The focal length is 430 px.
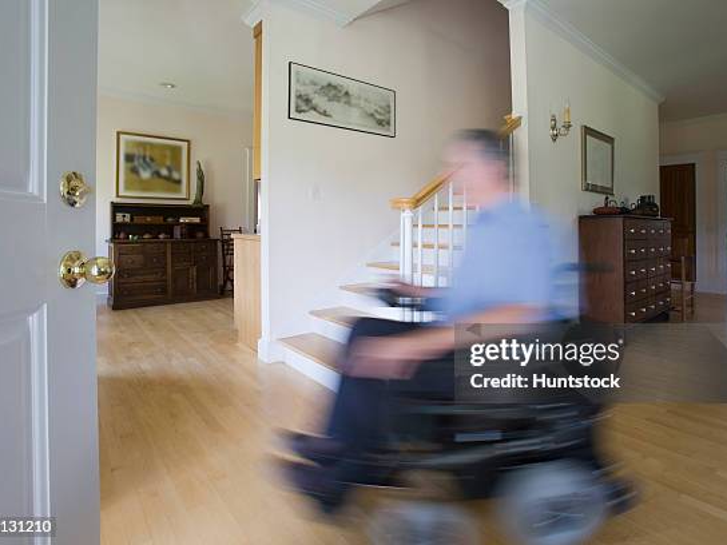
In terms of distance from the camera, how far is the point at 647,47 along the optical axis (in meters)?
4.19

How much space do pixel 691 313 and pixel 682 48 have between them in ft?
9.28

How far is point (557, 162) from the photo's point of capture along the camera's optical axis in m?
3.67

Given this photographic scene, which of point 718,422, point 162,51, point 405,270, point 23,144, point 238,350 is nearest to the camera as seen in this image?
point 23,144

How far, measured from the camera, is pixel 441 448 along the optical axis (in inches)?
43.2

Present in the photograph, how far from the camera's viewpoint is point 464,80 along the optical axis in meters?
4.64

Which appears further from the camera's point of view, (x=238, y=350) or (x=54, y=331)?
(x=238, y=350)

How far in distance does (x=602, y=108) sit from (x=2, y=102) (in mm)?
5016

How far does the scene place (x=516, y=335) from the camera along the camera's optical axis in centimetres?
121

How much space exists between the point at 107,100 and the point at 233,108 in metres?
1.66

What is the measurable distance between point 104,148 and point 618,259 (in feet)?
20.2

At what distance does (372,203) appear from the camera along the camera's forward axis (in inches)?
153

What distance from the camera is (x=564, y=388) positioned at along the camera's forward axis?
1182mm

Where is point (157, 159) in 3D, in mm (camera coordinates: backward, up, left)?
(-6172, 1588, 2895)

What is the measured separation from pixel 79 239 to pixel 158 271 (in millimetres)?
5538

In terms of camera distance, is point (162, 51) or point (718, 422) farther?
point (162, 51)

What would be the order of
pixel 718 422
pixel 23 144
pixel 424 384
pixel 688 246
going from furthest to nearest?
pixel 688 246
pixel 718 422
pixel 424 384
pixel 23 144

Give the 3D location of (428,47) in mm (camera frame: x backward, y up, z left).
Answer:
(-4258, 2242, -650)

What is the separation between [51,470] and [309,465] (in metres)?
0.61

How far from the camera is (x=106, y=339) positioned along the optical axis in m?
3.97

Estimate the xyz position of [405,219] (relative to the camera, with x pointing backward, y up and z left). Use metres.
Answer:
(-2.75, 0.34, -0.27)

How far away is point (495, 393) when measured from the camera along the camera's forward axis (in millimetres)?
1182
